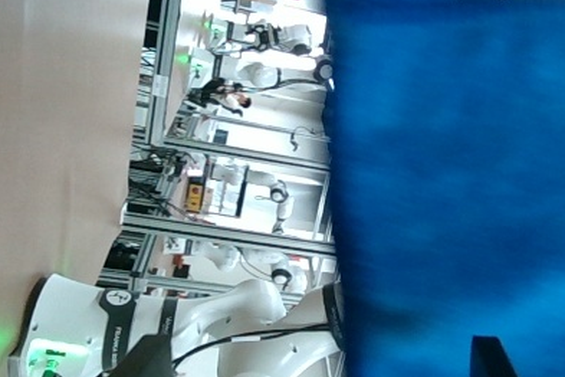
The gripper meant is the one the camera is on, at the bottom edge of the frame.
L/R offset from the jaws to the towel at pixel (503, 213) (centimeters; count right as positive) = 7.2
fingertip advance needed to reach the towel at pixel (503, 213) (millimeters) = 73
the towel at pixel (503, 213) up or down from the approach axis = up
